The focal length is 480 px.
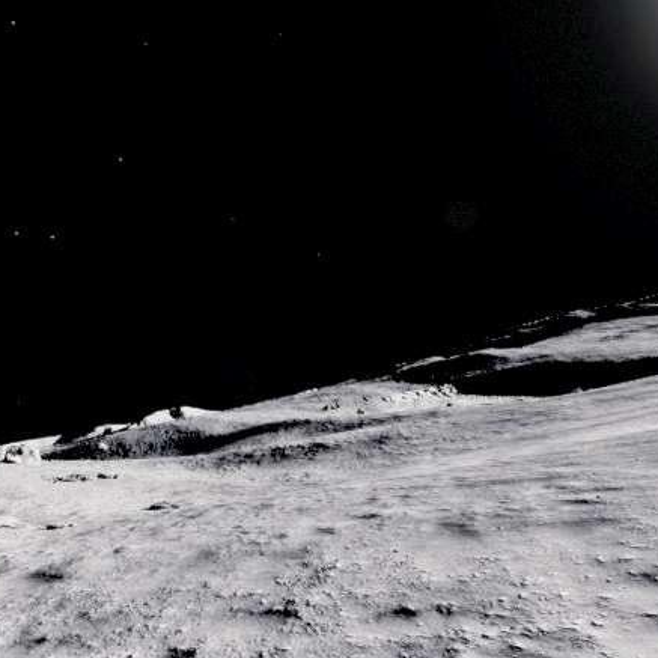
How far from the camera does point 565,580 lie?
468 cm

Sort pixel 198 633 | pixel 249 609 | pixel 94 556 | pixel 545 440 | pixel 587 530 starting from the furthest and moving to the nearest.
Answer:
pixel 545 440 → pixel 94 556 → pixel 587 530 → pixel 249 609 → pixel 198 633

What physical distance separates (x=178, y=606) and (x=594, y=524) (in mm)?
5186

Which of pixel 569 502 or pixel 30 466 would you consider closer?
pixel 569 502

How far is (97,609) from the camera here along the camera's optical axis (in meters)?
6.64

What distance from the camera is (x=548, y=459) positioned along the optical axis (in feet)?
44.5

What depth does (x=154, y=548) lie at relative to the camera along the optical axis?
9590mm

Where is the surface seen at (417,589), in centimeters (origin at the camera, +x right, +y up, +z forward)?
(95, -269, 519)

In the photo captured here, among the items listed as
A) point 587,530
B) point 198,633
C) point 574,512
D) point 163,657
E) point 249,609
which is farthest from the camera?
point 574,512

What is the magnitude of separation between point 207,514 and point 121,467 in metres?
60.8

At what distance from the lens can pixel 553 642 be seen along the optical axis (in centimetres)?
360

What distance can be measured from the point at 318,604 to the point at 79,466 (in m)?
74.4

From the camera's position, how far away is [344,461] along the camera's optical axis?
168 ft

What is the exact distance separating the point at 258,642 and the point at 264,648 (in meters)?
0.19

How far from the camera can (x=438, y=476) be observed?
14814 mm

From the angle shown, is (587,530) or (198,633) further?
(587,530)

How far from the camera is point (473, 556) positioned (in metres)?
5.85

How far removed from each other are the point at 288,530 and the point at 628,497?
564 cm

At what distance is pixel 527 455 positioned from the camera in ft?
55.8

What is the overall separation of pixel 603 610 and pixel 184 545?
7429mm

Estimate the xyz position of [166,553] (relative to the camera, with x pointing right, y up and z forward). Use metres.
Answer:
(-2.77, -3.89, 9.05)

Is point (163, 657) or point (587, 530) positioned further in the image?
point (587, 530)

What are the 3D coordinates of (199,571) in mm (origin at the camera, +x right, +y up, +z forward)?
(-1821, -3486, 7489)
